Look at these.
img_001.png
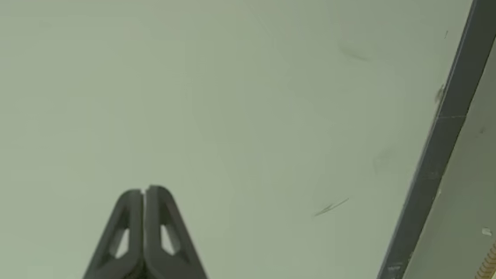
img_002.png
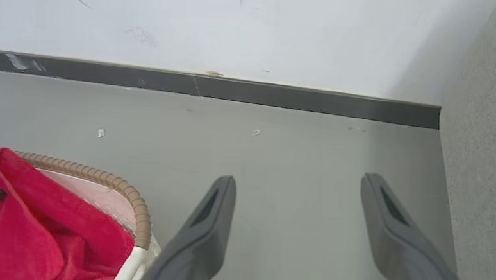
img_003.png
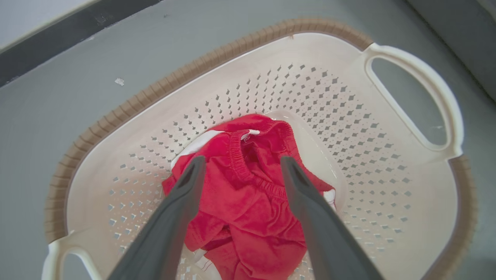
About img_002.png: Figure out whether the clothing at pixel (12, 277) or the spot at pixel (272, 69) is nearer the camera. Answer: clothing at pixel (12, 277)
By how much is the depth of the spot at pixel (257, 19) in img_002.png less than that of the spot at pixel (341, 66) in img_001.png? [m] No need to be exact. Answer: 0.19
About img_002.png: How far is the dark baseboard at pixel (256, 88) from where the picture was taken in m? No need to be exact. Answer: 0.51
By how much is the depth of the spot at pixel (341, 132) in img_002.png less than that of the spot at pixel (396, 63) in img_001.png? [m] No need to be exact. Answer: 0.15
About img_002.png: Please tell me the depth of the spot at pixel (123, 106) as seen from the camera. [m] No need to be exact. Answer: 0.56
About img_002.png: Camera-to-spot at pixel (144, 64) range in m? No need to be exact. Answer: 0.54
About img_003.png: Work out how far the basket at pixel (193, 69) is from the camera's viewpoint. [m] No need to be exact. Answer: 0.14
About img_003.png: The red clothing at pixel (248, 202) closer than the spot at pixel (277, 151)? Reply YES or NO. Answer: YES.
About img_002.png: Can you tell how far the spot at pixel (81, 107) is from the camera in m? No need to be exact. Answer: 0.57
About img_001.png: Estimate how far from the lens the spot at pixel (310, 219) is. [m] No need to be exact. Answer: 0.74
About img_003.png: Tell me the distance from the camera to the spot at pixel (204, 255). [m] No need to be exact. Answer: 0.23
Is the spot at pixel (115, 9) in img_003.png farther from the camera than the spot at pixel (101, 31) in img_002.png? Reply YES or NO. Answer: NO.
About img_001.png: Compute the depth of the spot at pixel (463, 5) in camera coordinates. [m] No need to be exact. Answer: 0.62
